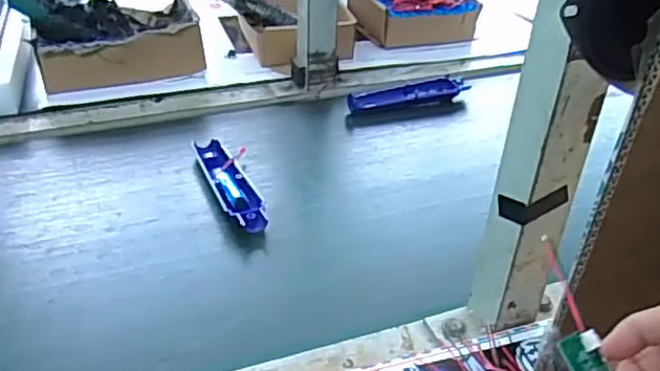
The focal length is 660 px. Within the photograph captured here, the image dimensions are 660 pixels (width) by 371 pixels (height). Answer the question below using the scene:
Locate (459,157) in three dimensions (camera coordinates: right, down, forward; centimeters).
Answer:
(15.3, -3.3, 78.3)

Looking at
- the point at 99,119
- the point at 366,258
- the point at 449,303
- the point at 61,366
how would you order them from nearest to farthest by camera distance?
1. the point at 61,366
2. the point at 449,303
3. the point at 366,258
4. the point at 99,119

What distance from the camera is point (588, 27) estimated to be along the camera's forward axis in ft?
1.078

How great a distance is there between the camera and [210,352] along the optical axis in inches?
21.44

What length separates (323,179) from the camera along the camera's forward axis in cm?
74.9

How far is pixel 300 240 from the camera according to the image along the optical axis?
26.12 inches

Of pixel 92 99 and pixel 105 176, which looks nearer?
pixel 105 176

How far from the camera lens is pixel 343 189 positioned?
0.738 metres

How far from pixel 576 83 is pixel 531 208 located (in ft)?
0.312

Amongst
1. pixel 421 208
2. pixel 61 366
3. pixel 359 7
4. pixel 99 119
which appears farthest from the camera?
pixel 359 7

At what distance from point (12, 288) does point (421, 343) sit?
0.353 meters

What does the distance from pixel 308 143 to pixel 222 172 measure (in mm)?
137

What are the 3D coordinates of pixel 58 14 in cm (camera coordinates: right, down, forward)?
(-34.7, -21.9, 84.6)

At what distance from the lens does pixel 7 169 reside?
2.394 feet

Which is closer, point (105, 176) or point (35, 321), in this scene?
point (35, 321)

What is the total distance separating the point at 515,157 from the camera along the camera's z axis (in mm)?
462

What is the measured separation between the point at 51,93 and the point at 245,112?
0.244 m

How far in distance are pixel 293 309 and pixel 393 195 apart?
0.646 feet

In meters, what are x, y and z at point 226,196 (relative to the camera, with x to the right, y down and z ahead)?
(-0.104, 0.011, 0.666)

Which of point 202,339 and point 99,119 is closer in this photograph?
point 202,339

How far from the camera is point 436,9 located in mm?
1003

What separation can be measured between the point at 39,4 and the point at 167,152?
11.08 inches

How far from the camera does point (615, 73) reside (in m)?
0.349
